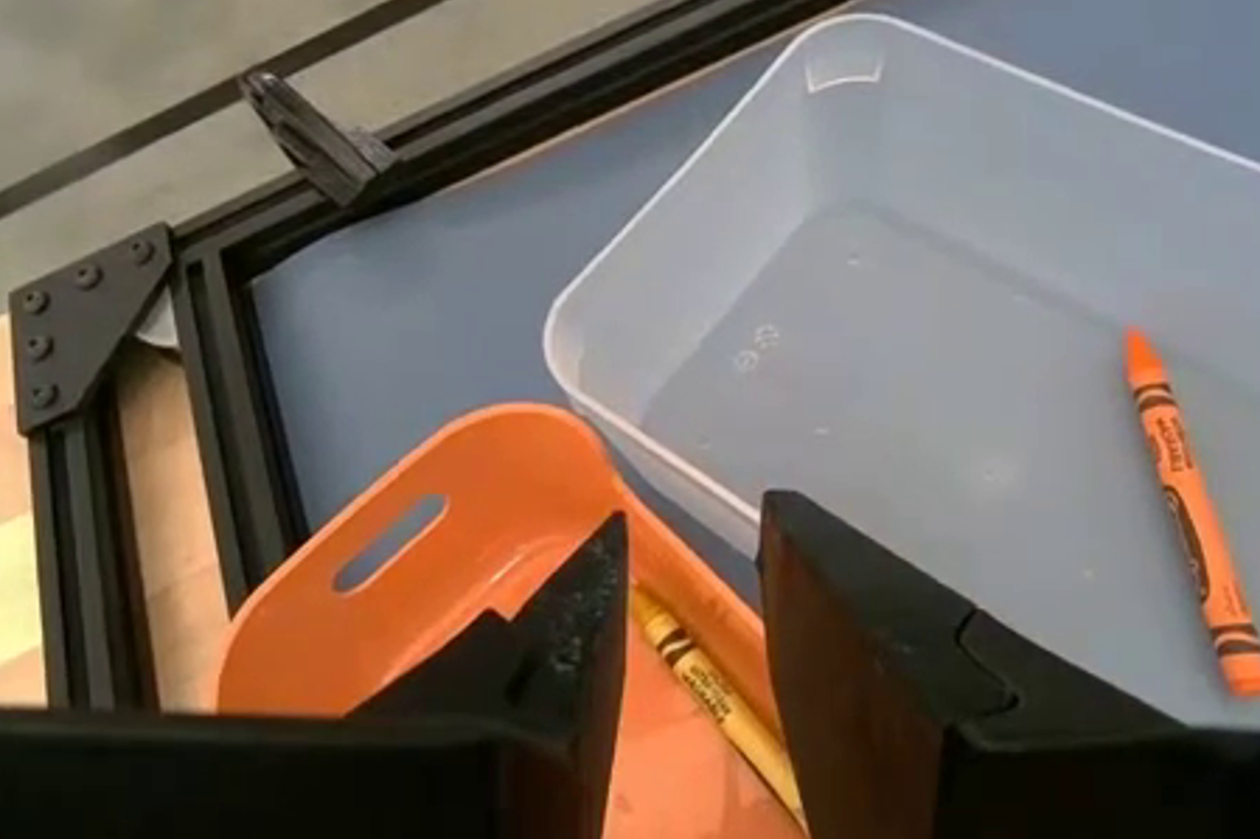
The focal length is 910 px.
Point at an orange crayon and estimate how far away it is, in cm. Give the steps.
Pixel: (1247, 674)
Edges: (1128, 335), (1256, 695)
Size in the image = √((1256 - 1128)² + (695 - 335)²) = 382 px
Real size ≈ 9.1 cm
Distance from the camera = focal length × real size / size in the image = 910 × 9.1 / 382 = 21.7 cm
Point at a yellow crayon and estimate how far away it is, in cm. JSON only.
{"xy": [680, 655], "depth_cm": 22.4}
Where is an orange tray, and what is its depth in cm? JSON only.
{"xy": [512, 467], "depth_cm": 22.4}
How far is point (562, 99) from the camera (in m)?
0.318
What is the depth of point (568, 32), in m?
1.515
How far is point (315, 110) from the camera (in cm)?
31.6
